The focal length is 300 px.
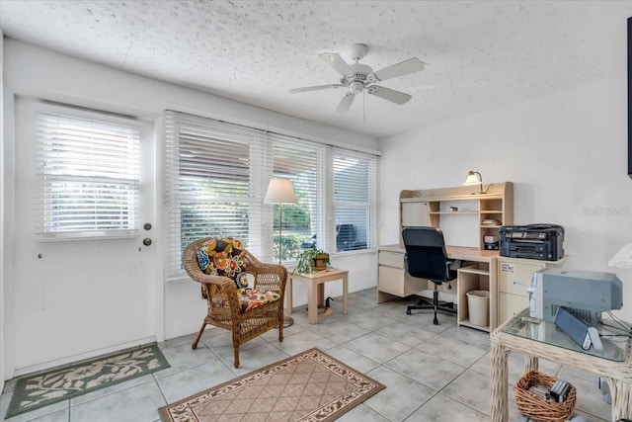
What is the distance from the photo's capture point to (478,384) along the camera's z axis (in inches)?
80.2

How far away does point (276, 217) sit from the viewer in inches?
142

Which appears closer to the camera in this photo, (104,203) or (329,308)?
(104,203)

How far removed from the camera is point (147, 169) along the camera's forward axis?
2.77 m

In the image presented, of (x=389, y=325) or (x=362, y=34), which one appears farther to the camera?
(x=389, y=325)

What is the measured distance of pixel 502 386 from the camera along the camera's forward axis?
144cm

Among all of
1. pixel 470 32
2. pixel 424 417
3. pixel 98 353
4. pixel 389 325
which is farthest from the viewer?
pixel 389 325

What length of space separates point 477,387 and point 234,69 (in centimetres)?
308

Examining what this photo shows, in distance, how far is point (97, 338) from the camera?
98.9 inches

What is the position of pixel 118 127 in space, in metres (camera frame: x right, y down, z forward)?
(-1.76, -0.74, 2.63)

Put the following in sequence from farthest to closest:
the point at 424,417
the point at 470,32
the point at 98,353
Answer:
1. the point at 98,353
2. the point at 470,32
3. the point at 424,417

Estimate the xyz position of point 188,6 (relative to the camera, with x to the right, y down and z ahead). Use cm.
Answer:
(-78, -125, 181)

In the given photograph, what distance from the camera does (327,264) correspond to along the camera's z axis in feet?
11.7

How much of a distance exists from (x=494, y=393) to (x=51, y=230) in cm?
313

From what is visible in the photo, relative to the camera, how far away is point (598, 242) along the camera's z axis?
9.35 feet

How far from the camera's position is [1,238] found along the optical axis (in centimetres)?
200

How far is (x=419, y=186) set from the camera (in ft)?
14.2

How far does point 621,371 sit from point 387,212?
3690 millimetres

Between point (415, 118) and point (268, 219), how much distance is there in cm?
232

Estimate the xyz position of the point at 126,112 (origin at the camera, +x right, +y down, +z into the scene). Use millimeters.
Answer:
(-1676, -875, 2633)

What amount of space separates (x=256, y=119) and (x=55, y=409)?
296cm

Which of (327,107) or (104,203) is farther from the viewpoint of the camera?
(327,107)

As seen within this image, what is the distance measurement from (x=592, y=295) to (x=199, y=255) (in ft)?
8.81
